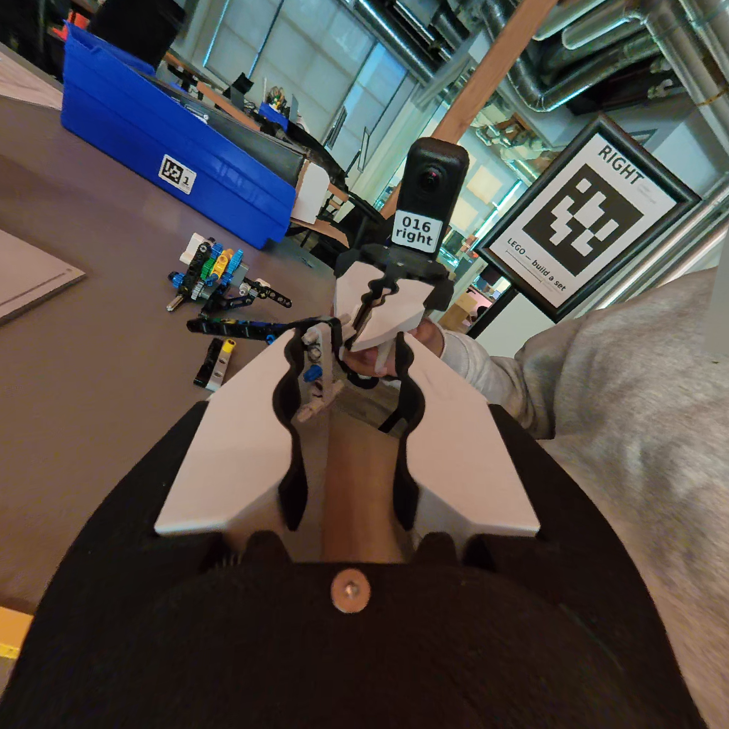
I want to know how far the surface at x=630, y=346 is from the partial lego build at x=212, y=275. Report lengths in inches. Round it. Estimated: 13 in.
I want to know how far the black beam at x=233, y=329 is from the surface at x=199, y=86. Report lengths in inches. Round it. Estimated: 69 in.
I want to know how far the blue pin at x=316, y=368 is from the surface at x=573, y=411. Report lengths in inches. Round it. Estimated: 10 in.
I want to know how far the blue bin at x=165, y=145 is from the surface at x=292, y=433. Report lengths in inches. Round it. Estimated: 19 in.
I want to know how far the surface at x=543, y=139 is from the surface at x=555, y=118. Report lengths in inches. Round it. Estimated: 8 in.
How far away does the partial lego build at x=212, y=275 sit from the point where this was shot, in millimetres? Close to 263 mm.
